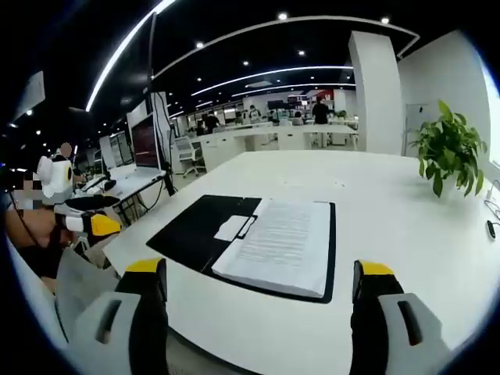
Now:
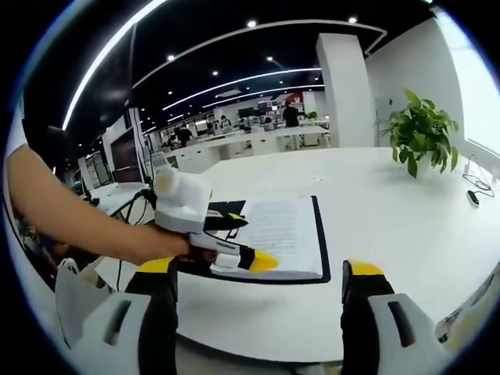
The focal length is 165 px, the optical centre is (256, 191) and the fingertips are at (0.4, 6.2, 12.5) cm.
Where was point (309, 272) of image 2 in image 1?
[310, 291]
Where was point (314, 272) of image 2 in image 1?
[315, 291]
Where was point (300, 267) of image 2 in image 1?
[302, 283]
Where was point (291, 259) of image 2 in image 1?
[295, 273]
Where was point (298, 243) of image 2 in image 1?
[306, 255]
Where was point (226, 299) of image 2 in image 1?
[226, 303]
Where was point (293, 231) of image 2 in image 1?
[303, 241]
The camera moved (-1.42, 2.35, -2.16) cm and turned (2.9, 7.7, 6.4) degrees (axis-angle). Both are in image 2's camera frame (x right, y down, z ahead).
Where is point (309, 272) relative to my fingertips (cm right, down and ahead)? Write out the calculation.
Match in image 1: (310, 291)
Lens distortion: too large to triangulate
Estimated depth ≈ 24.8 cm
Right of the camera ≈ 9.0 cm
Down from the camera ≈ 13.9 cm
Offset = (right, down, depth) − fingertips = (9.0, 13.9, 24.8) − (0.4, 6.2, 12.5) = (8.6, 7.7, 12.3) cm
Would closing now pinch that exact spot? no
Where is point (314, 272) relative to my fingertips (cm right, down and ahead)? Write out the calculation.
Match in image 1: (315, 291)
Lens distortion: too large to triangulate
Estimated depth ≈ 24.5 cm
Right of the camera ≈ 9.8 cm
Down from the camera ≈ 13.7 cm
Offset = (right, down, depth) − fingertips = (9.8, 13.7, 24.5) − (0.4, 6.2, 12.5) = (9.4, 7.5, 12.0) cm
Would closing now pinch that exact spot? no
